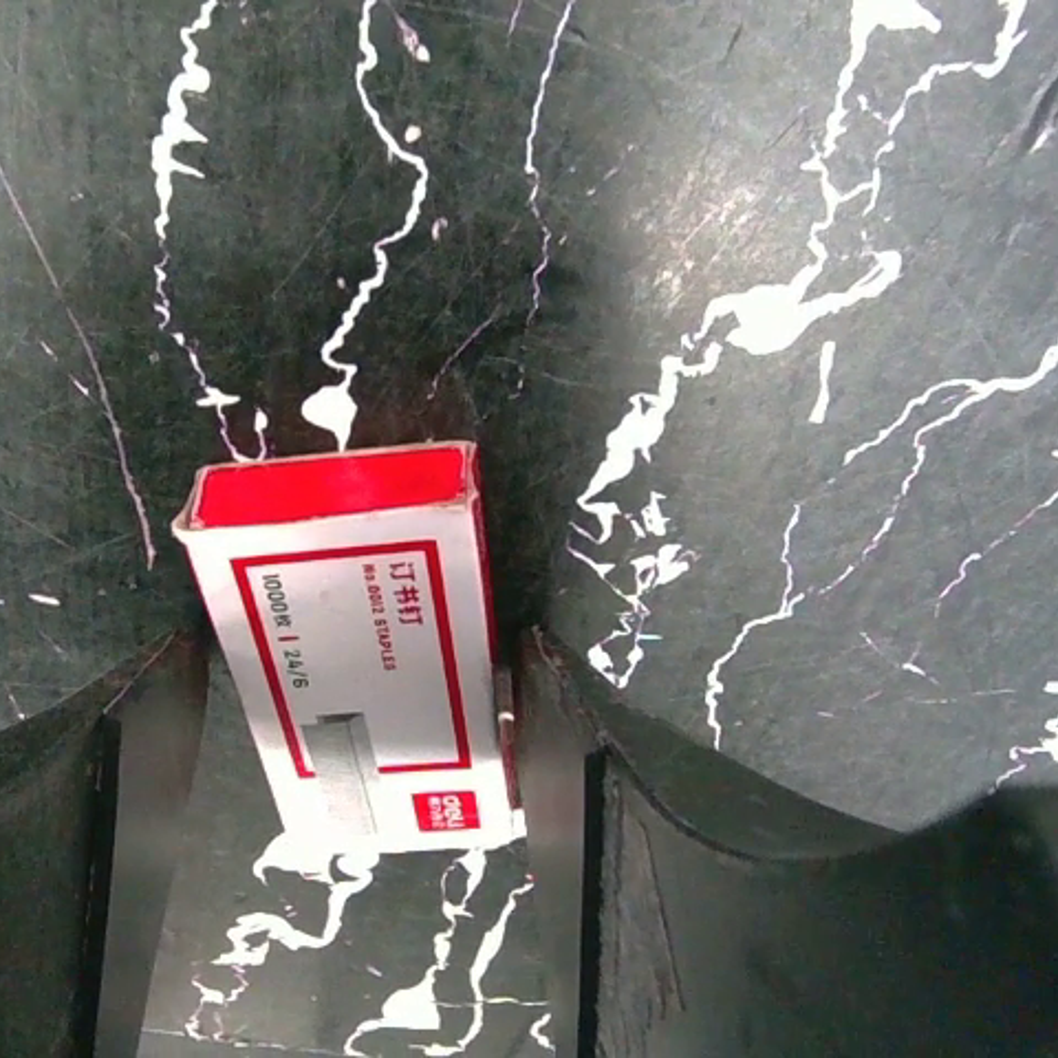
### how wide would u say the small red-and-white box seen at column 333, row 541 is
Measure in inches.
roughly 1.4 in

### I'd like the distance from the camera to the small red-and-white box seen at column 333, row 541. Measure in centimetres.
roughly 12.0 cm

